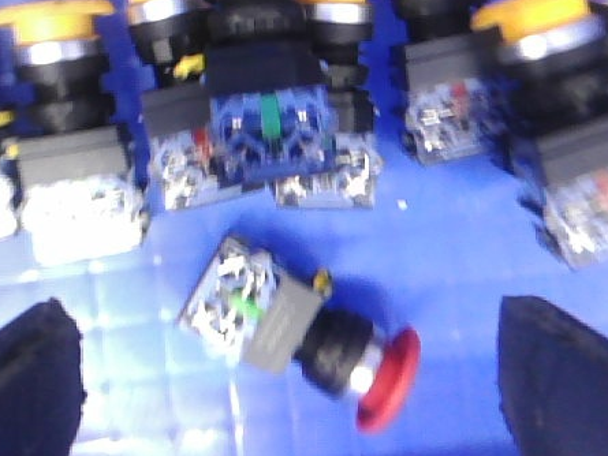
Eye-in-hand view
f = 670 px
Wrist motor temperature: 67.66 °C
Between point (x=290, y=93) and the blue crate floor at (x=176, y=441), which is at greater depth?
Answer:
the blue crate floor at (x=176, y=441)
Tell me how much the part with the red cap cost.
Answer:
I can't tell its cost from a photo.
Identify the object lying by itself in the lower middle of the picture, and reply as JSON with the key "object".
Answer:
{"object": "small electronic part with a circuit board, a black body and a red round cap"}
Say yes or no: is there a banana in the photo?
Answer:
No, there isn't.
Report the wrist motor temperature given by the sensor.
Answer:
The wrist motor temperature is 67.66 °C.
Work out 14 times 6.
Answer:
It's 84.
